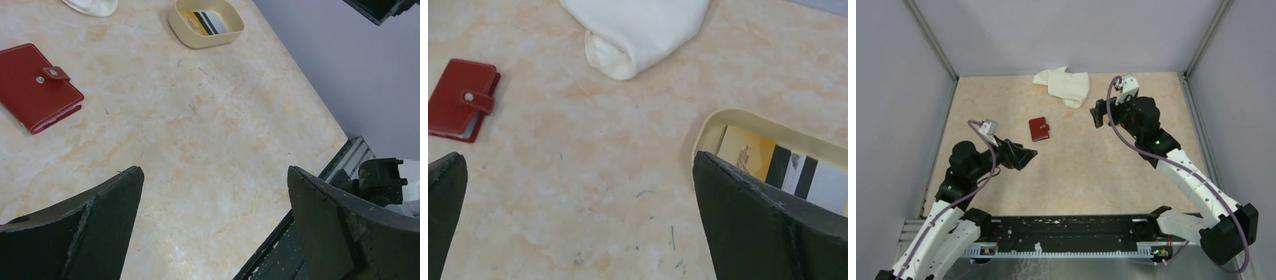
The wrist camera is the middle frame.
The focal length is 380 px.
In the pointing direction, the distance still to close between the jaws and the credit cards at (784,168) is 13 cm.
The straight-line distance between the gripper tips and the beige tray at (707,133) is 32 cm.
To center on the credit cards at (784,168), the arm must translate right.
